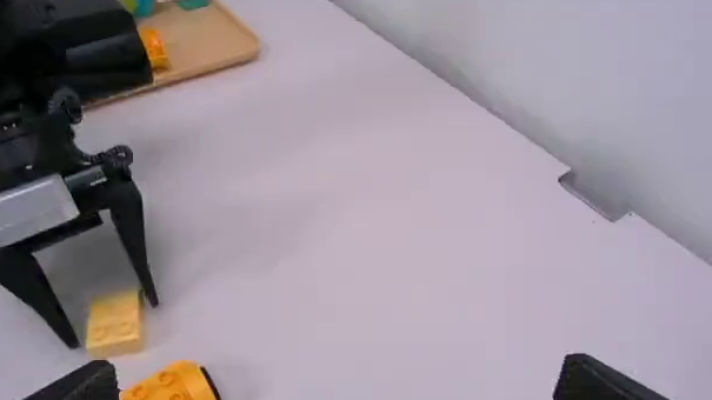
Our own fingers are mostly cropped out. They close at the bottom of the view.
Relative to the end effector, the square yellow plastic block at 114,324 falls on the left.
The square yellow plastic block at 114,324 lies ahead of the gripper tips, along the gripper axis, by 17cm.
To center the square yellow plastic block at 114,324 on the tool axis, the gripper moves 15cm left and 12cm down.
